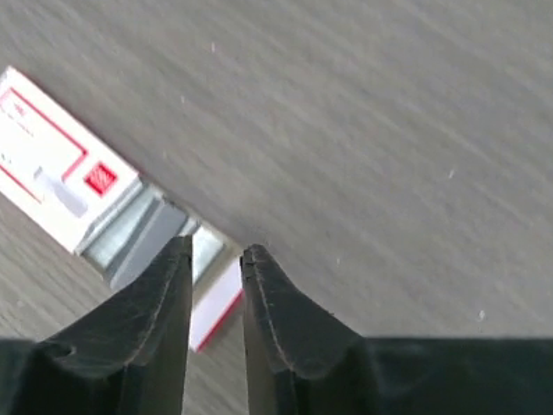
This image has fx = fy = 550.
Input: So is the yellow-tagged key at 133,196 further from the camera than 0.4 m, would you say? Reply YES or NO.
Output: yellow-tagged key not found
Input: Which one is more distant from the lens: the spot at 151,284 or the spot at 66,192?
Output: the spot at 66,192
